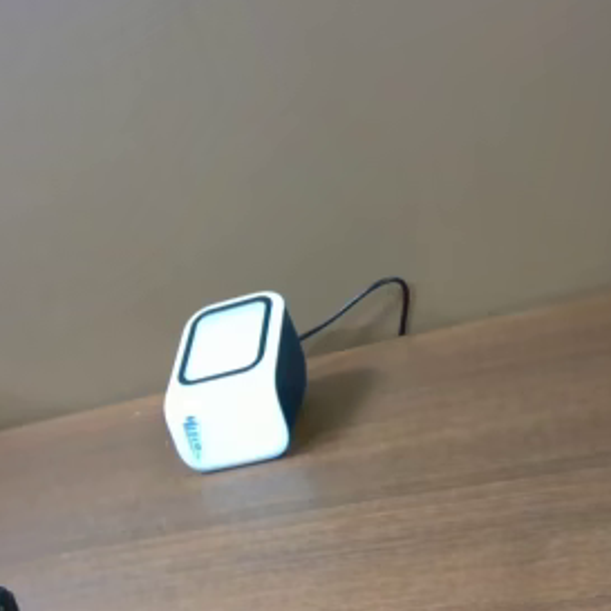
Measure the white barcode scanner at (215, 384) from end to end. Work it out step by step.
True span ≈ 10.7 cm
Endpoints: (165, 395), (306, 367)
Span in pixels = √((306 - 165)² + (395 - 367)²) = 144 px
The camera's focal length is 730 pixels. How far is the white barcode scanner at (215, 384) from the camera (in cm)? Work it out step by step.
Depth = focal length · true span / span in pixels = 730 · 10.7 / 144 = 54.2 cm
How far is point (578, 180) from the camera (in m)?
0.571
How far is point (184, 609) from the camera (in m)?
0.407
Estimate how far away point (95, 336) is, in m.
0.707
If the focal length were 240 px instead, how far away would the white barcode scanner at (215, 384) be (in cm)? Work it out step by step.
Depth = focal length · true span / span in pixels = 240 · 10.7 / 144 = 17.8 cm
